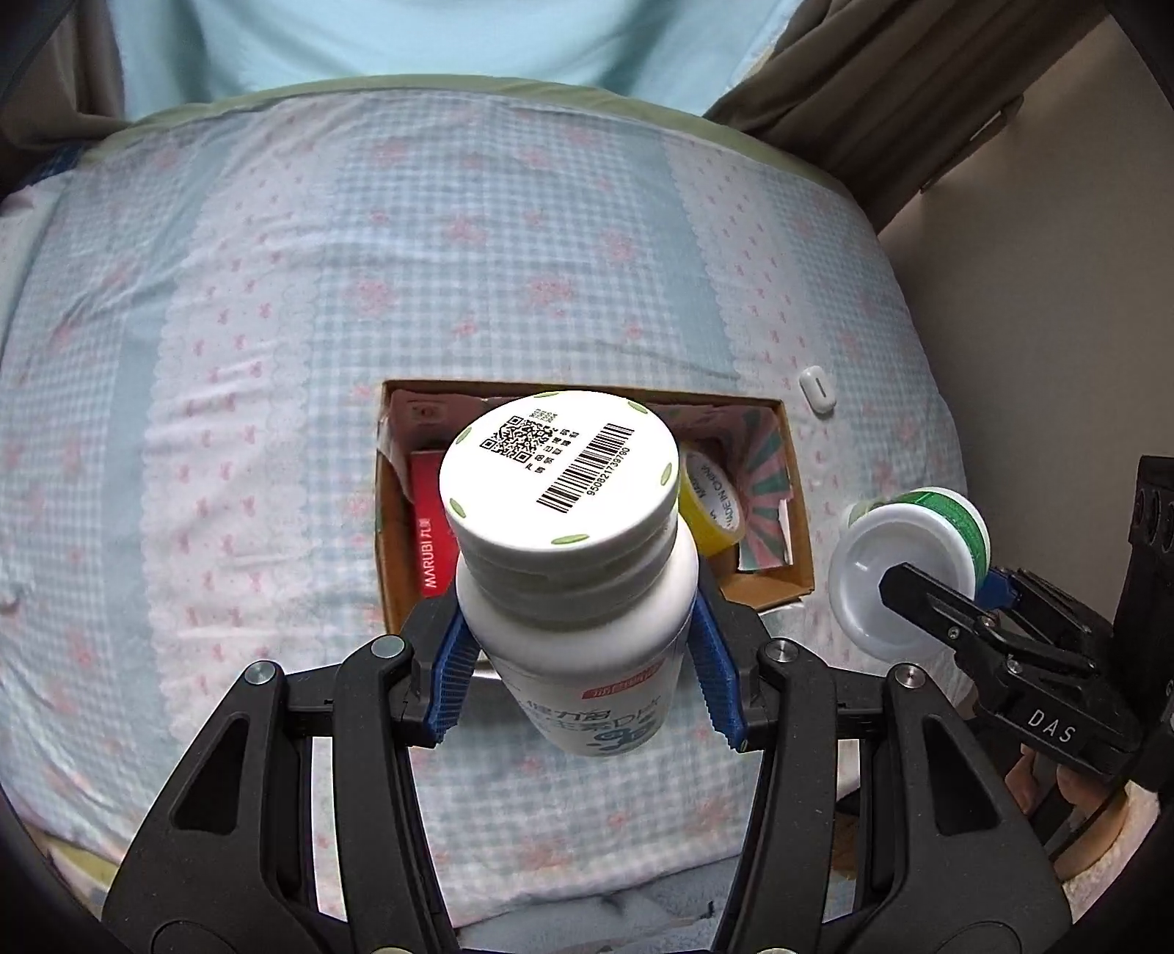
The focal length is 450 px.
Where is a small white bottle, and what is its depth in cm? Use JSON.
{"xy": [577, 568], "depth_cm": 6.7}
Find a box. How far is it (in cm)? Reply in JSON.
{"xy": [780, 584], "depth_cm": 34.0}
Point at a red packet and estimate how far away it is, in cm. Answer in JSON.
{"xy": [438, 551], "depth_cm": 29.0}
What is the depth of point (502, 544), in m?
0.065
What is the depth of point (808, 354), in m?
0.515
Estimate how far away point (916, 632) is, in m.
0.132
